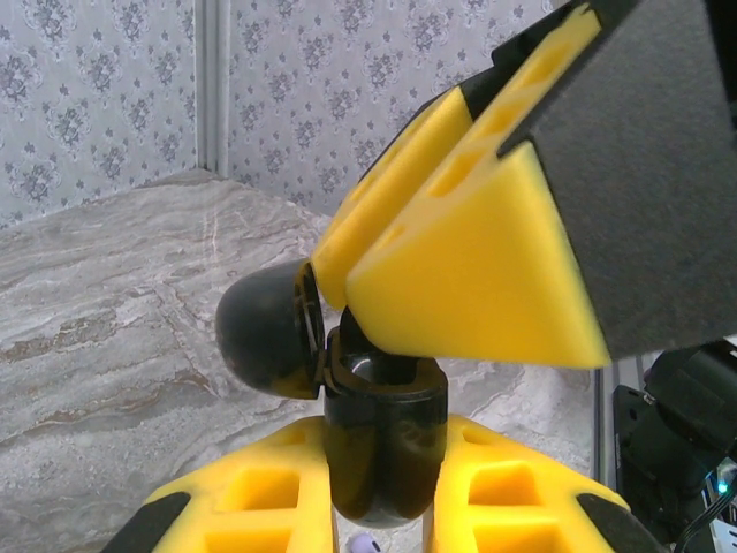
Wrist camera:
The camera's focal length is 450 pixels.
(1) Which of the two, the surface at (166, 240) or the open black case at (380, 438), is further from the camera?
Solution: surface at (166, 240)
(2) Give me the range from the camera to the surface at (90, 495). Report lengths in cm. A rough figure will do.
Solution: 31
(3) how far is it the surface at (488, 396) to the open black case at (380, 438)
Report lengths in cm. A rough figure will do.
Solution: 42
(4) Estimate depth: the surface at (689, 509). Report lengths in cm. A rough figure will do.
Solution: 37
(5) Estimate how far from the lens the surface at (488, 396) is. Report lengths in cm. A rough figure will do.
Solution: 46
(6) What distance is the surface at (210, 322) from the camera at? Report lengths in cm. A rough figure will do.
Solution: 48
